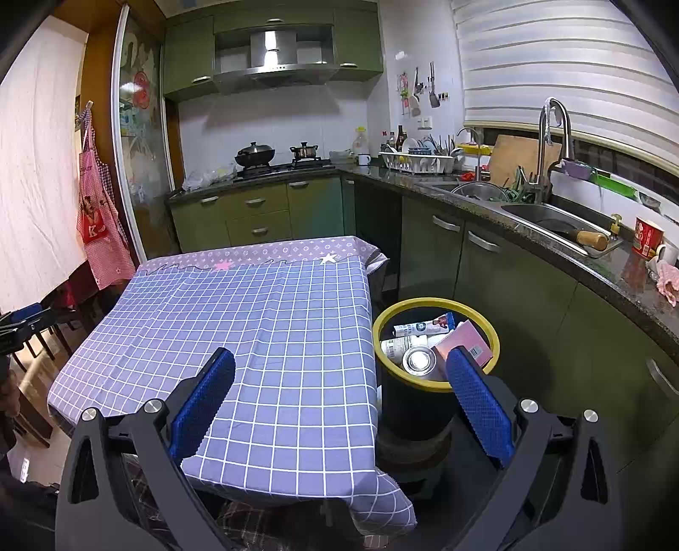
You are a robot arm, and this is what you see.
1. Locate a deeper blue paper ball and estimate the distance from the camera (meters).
Not in view
2. Camera-to-spot at pixel (x=348, y=429) range?
~0.245 m
3. how far away is the spot at pixel (x=444, y=87) from the spot at pixel (x=403, y=257)
~1.180 m
4. Can the camera see the tube right now?
Yes
5. From the pink box near (x=468, y=338), how far is the spot at pixel (x=265, y=73)?
~2.024 m
